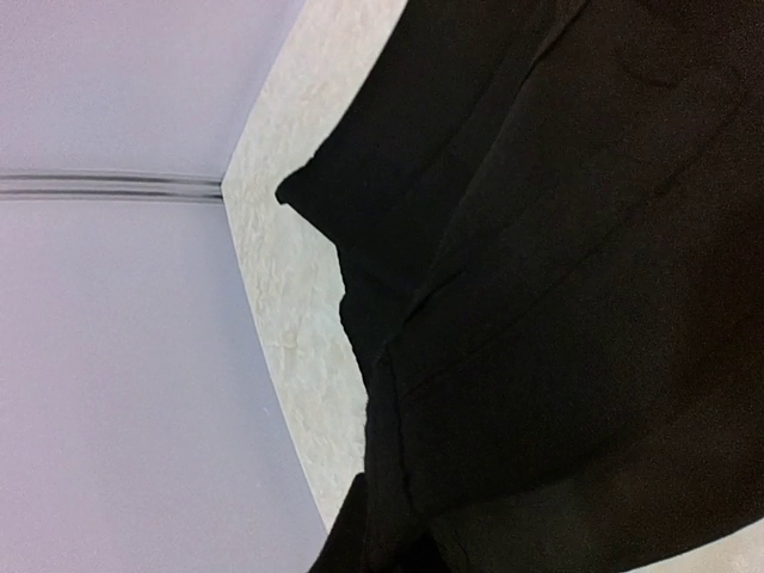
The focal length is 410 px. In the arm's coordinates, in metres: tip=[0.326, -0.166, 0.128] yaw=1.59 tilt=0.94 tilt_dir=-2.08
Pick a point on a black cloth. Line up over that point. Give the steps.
Black cloth: at (534, 190)
Going straight down, the gripper lands at: (571, 394)
Offset right in the image ≈ -0.020 m
Offset up in the image ≈ 0.093 m
Image right, in the arm's axes = (cos(yaw), sin(yaw)) = (cos(1.59), sin(1.59)) = (-0.019, 1.000)
Image up, in the arm's axes = (-sin(yaw), cos(yaw)) = (-1.000, -0.019)
Move = offset right × image right + offset up × image up = -0.020 × (-0.019, 1.000) + 0.093 × (-1.000, -0.019) = (-0.093, -0.022) m
New position = tip + move = (0.326, -0.166) + (-0.093, -0.022) = (0.233, -0.188) m
Length of the move = √((-0.093)² + (-0.022)²) = 0.096 m
Lined up before moving (within 0.02 m)? 0.096 ≥ 0.02, so no
